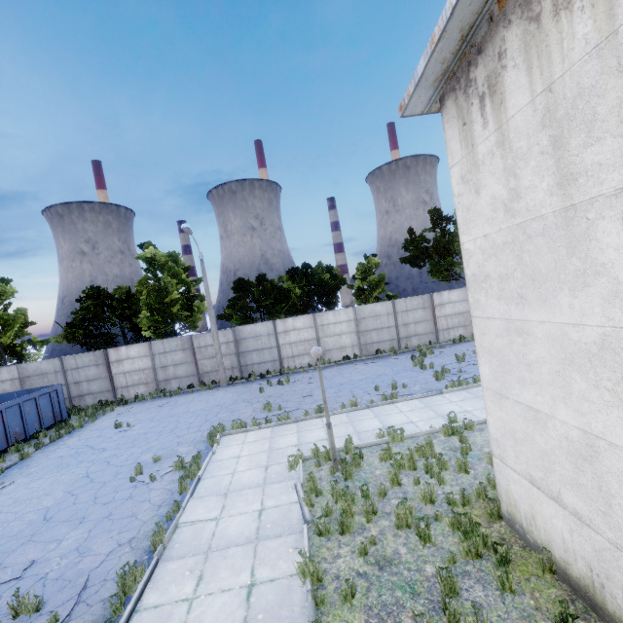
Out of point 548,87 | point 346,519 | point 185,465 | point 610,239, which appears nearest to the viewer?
point 610,239

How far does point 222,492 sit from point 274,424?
13.5 ft

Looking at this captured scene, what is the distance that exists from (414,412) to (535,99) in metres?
10.1

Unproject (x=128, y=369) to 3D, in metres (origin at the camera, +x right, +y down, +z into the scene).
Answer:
(-12.66, 4.00, 21.50)

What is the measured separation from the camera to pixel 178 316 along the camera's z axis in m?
22.9

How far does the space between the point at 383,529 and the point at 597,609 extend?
318cm

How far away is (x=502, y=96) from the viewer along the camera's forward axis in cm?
421

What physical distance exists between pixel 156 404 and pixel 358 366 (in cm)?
1280

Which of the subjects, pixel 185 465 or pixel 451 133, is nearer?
pixel 451 133

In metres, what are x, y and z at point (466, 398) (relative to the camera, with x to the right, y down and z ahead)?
(5.99, 3.36, 12.02)

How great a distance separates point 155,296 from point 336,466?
1772cm

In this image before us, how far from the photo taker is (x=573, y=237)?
3.54 metres

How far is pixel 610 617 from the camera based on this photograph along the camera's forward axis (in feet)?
12.8

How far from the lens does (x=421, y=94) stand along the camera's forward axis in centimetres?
551

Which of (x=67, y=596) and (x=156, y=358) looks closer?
(x=67, y=596)

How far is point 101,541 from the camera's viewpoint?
7277 mm

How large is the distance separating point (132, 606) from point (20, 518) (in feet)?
20.9

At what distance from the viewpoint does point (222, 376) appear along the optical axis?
2061cm

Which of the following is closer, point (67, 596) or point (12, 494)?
point (67, 596)

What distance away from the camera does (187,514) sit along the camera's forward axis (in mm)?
7637

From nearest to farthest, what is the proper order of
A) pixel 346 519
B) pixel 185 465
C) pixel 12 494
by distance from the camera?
pixel 346 519, pixel 185 465, pixel 12 494

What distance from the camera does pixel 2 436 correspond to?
14.6 meters

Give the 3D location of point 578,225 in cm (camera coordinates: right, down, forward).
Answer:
(297, -96, 346)
